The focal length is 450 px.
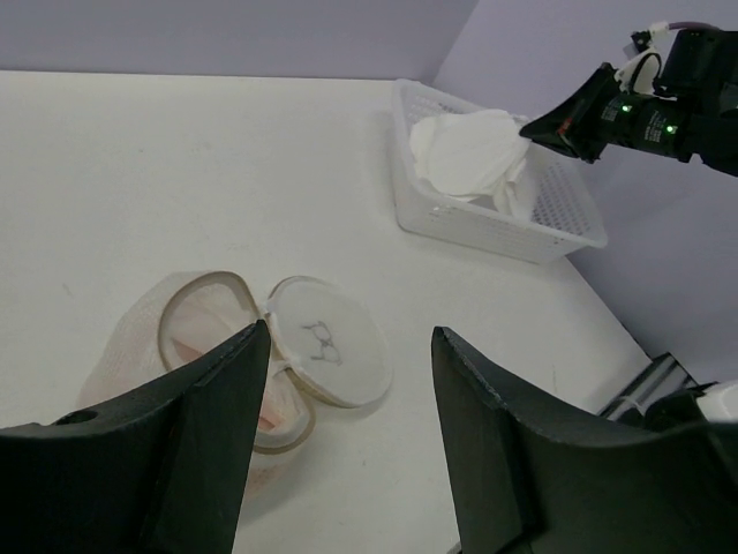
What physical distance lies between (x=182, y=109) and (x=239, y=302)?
0.363 m

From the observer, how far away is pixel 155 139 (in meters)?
0.563

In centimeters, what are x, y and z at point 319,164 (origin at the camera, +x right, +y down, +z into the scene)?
(-7.0, -17.0, 66.5)

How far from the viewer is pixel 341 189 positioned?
2.147 ft

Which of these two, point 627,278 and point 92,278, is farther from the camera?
point 627,278

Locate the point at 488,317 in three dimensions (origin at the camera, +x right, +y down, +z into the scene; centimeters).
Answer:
(16.9, 5.3, 63.2)

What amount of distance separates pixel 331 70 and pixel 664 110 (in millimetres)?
538

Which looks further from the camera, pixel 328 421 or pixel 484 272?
pixel 484 272

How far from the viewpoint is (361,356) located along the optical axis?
50.7 cm

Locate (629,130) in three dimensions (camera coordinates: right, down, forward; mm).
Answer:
(296, -169, 506)

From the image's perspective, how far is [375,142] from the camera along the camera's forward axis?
75.2 centimetres

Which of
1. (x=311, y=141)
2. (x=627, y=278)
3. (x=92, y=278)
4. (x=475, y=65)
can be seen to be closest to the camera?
(x=92, y=278)

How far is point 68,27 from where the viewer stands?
52.7cm

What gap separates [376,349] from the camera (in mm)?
522

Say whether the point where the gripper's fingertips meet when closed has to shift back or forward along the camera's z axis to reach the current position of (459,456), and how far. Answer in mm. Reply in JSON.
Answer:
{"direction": "back", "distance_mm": 42}

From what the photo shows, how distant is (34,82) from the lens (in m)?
0.534

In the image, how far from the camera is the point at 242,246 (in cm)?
52.8

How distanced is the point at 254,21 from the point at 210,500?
0.701m

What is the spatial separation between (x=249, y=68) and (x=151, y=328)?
0.564 meters

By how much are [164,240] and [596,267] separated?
719 millimetres

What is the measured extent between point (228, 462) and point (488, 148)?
0.631m

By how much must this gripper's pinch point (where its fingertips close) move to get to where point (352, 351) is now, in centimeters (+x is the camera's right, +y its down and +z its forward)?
(-1.1, 6.2, 35.6)

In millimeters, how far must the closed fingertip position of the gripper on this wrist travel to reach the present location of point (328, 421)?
330

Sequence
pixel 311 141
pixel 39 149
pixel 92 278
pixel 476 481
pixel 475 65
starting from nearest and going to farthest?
1. pixel 476 481
2. pixel 92 278
3. pixel 39 149
4. pixel 311 141
5. pixel 475 65

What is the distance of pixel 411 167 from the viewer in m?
0.579

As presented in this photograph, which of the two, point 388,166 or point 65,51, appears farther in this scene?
point 388,166

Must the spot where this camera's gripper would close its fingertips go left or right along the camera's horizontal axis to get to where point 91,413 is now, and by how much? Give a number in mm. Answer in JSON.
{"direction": "left", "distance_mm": 42}
